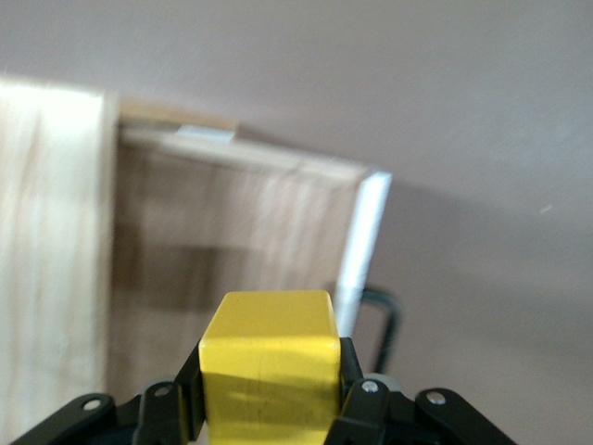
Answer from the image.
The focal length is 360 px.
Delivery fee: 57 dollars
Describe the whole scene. A yellow block sits between the black fingers of a gripper at the bottom of the view. Behind it is an out-of-focus, light wooden structure that looks like a cabinet or drawer, with a dark curved handle. The background is a plain greyish surface with soft shadows.
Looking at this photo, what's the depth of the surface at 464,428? 9.2 cm
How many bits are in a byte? Eight bits
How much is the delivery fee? The delivery fee is 57 dollars.
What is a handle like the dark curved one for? Pulling something open or shut
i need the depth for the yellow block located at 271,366 12.8 cm
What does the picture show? A black gripper holds a yellow block in front of a blurry, light wooden piece of furniture.
